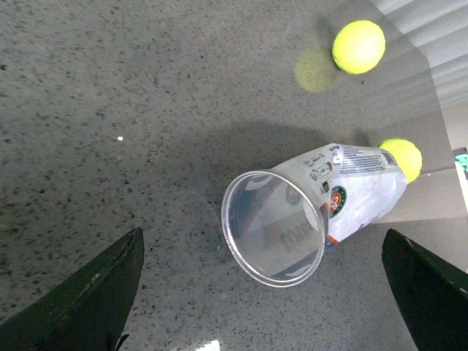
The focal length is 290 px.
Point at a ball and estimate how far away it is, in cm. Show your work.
Pixel: (358, 50)
Edge pixels: (338, 33), (379, 60)
Size in pixels = sqrt((379 - 338)^2 + (60 - 33)^2) = 49 px
True size: about 6.6 cm
Depth = focal length * true size / size in pixels = 290 * 6.6 / 49 = 39.1 cm
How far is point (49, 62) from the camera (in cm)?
15.1
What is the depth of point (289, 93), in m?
0.322
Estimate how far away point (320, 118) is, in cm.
36.5
